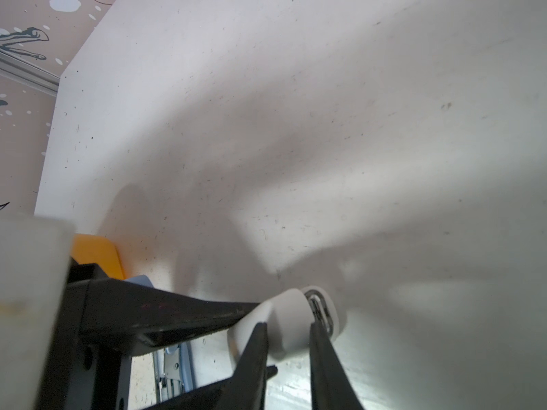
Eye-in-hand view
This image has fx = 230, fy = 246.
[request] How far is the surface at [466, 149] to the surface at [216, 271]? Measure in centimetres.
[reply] I'd say 16.5 cm.
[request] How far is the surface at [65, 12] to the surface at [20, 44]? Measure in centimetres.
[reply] I'd say 17.9 cm.
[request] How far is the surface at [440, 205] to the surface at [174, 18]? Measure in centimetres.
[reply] I'd say 34.1 cm.
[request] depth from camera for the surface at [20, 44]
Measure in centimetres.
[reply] Around 57.7 cm.
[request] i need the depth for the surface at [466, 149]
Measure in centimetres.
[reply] I'd estimate 9.3 cm.
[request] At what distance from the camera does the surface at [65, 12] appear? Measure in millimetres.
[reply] I'd estimate 503 mm.
